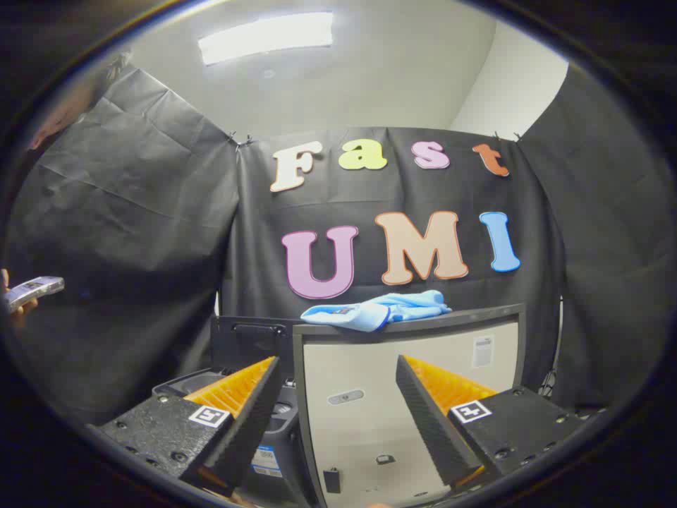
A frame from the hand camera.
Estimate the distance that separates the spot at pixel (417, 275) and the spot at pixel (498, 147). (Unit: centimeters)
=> About 106.0 cm.
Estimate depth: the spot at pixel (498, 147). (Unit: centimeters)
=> Roughly 97.0 cm from the viewpoint.
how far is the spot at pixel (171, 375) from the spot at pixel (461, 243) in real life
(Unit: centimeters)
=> The distance is about 119.8 cm.
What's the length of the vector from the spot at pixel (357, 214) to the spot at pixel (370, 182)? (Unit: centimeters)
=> I get 19.3 cm.
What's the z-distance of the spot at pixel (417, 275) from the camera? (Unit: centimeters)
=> About 80.3 cm from the camera.
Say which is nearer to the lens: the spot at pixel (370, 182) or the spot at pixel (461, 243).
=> The nearer one is the spot at pixel (461, 243).
